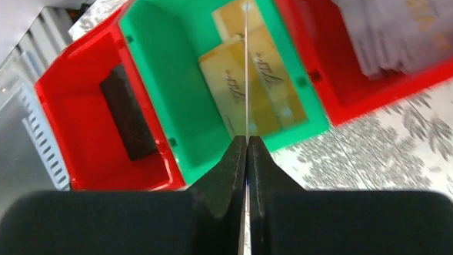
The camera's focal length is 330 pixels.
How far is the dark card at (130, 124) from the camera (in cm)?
34.8
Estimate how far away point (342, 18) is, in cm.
26.7
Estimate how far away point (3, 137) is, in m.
0.458
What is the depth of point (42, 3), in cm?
39.1
